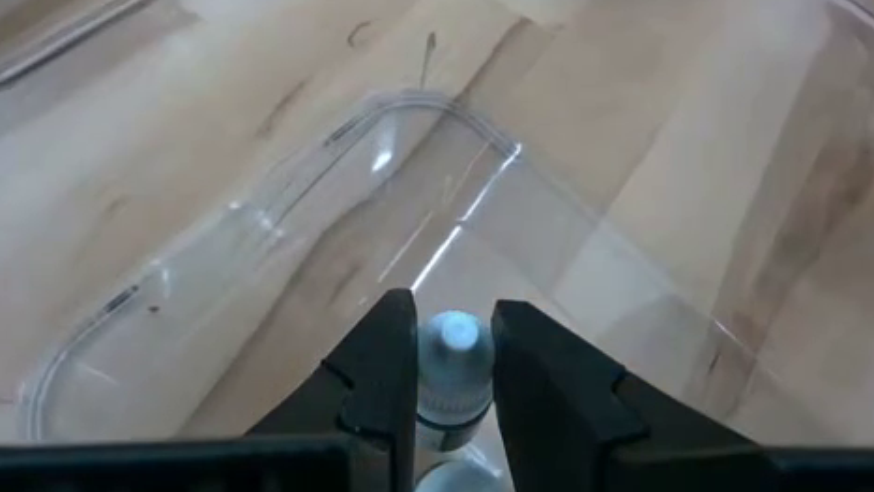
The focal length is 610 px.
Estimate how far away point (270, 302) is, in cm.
15.0
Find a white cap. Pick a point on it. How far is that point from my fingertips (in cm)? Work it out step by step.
Where the fingertips would meet: pixel (461, 319), depth ≈ 11.0 cm
White cap: pixel (457, 354), depth ≈ 9.5 cm
Ahead = object depth - fingertip depth = 9.5 - 11.0 = -1.5 cm
Right of the fingertips ≈ -0.2 cm
Down from the fingertips ≈ 0.3 cm
Distance = √(ahead² + right² + down²) = √((-1.5)² + (-0.2)² + 0.3²) = 1.5 cm
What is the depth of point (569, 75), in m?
0.19
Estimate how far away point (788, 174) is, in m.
0.18
